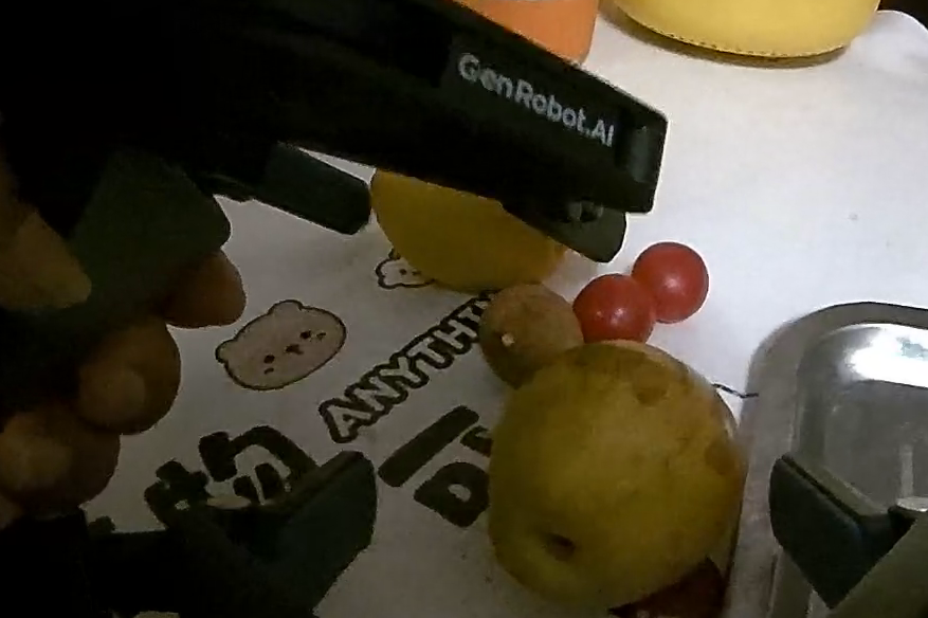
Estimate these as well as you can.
Which of the lemon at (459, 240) or the pear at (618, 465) could a straight wire from the camera reach only using the longer length?

the lemon

If the image were flipped left-to-right, on which side of the lemon would the pear be, right or left?

left

Drawing a vertical line through the lemon, how many of the pear and the lemon lie strictly to its right in the picture: one or none?

one

Suppose the image is a map with north at the top. Is the pear north of the lemon?

no

To bring the camera into contact with one of the pear or the lemon, which needs less travel?

the pear

